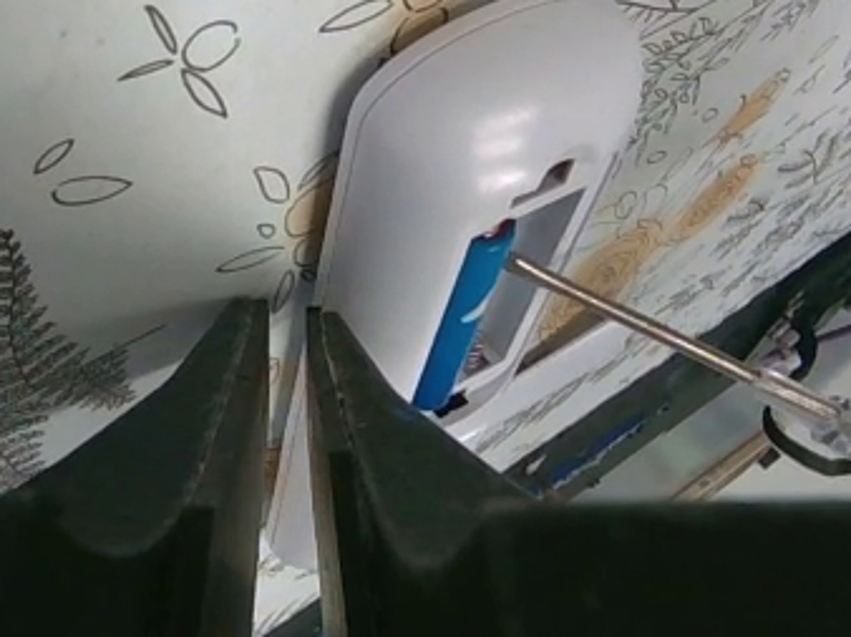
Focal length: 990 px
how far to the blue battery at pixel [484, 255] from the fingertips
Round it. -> approx 3 centimetres
